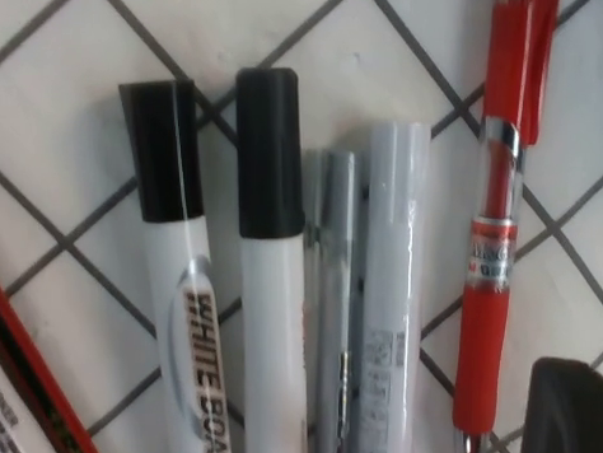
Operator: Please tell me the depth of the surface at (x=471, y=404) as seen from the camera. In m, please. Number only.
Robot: 0.200
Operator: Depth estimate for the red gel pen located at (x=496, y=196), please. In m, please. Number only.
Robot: 0.188
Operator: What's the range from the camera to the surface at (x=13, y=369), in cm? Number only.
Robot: 18.6
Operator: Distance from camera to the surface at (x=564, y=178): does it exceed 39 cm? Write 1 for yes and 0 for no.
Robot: 0
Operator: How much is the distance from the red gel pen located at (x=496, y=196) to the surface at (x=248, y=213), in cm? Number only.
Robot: 6.1
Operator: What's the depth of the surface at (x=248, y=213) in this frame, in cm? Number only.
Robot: 17.7
